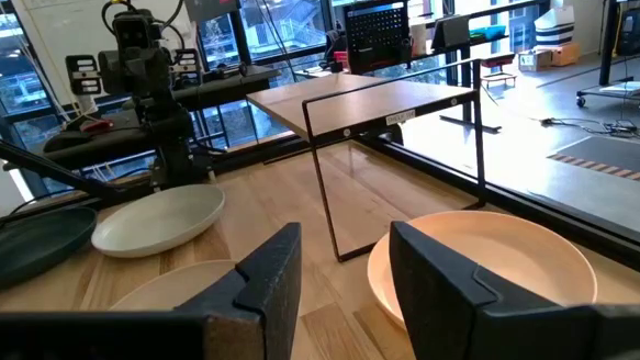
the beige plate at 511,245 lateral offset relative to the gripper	19.0 cm to the right.
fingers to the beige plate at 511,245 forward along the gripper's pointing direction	21.8 cm.
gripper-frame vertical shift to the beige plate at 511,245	13.8 cm down.
